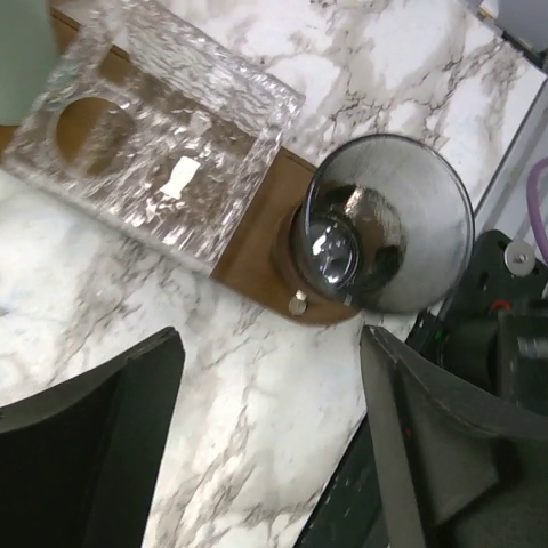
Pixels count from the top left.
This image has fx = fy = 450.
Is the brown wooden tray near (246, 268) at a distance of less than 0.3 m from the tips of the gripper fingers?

yes

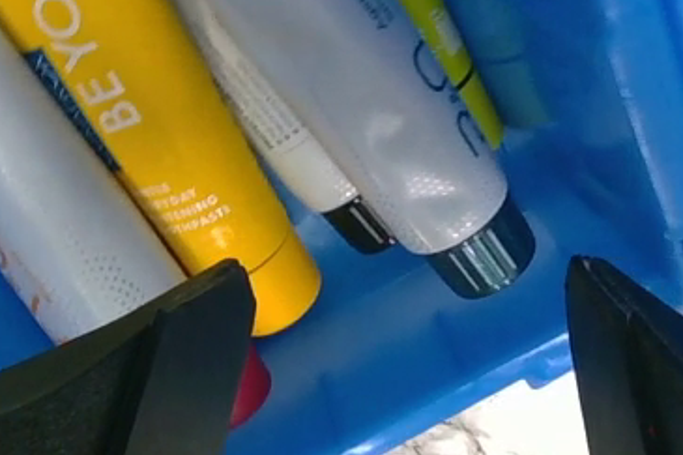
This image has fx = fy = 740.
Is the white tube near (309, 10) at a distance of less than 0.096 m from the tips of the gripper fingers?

yes

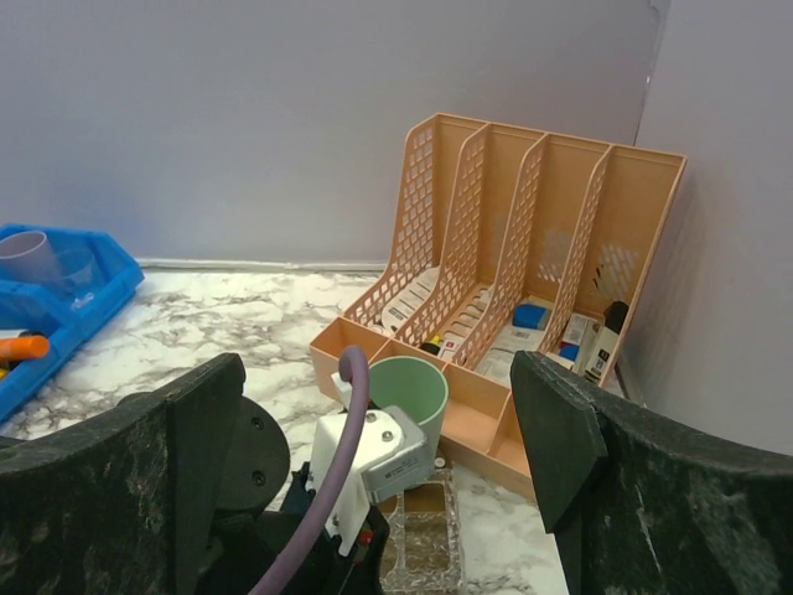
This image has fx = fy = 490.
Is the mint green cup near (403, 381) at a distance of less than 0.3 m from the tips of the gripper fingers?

no

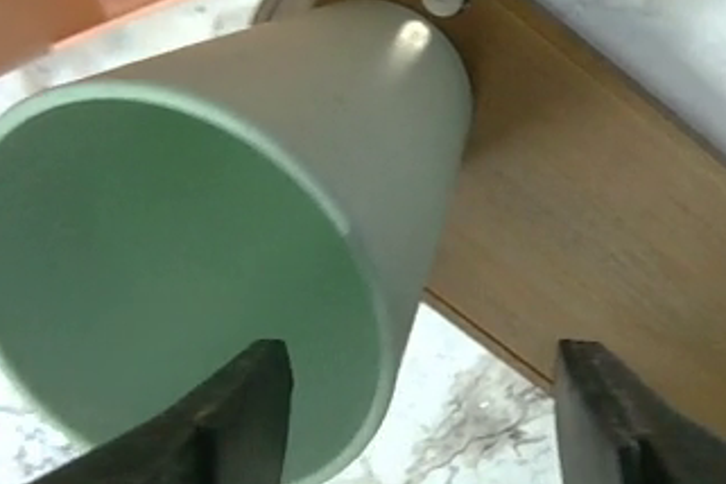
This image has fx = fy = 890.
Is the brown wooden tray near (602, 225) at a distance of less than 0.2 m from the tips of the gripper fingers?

yes

